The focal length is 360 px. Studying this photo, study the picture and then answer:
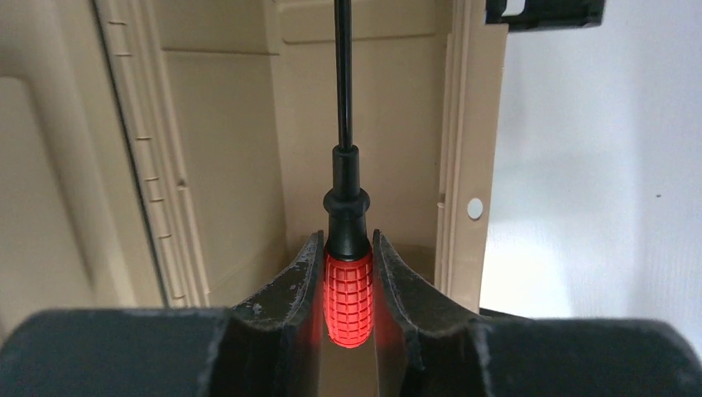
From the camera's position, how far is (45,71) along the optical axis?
8.94 inches

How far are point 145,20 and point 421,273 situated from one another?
36.0 centimetres

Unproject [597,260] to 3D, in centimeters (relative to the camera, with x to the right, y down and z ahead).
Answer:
(25.6, 6.6, 37.2)

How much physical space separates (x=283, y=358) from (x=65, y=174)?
0.895 ft

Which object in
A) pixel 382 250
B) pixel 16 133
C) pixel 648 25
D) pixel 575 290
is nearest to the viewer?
pixel 382 250

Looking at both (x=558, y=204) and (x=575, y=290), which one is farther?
(x=575, y=290)

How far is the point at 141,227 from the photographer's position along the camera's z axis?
28.1 centimetres

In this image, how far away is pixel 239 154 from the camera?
13.69 inches

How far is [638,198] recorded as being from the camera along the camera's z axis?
0.342 meters

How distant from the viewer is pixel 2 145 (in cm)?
20.6

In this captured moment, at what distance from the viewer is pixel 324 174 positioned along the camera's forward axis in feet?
1.381

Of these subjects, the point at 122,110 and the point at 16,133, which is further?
the point at 122,110

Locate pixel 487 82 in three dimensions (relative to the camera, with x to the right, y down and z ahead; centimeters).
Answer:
(7.2, -6.3, 19.3)

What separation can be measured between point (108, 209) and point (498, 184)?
358 millimetres

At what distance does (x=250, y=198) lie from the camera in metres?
0.371

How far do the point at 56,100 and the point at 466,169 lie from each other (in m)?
0.269

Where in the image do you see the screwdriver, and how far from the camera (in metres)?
(347,302), 0.138 metres

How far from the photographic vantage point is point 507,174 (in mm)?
369
